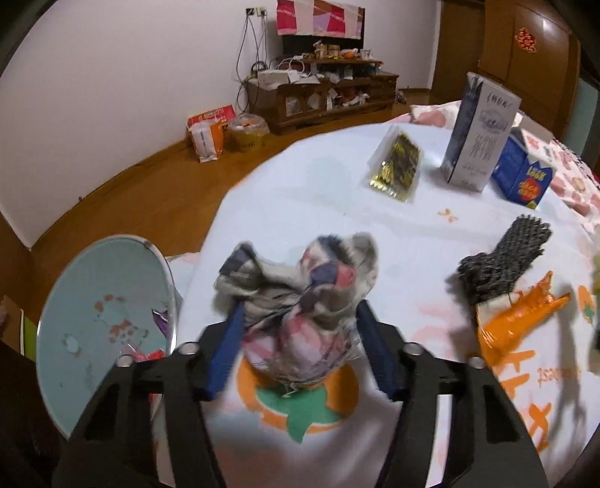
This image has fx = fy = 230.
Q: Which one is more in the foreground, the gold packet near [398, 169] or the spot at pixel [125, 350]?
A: The gold packet near [398, 169]
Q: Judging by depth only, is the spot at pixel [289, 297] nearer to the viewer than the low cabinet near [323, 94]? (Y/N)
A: Y
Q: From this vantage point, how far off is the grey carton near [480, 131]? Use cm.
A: Approx. 16 centimetres
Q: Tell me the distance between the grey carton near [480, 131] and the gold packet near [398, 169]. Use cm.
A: Approx. 11 centimetres
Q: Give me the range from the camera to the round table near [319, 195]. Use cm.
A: Approx. 19 centimetres
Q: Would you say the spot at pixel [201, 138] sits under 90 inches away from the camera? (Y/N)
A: Y
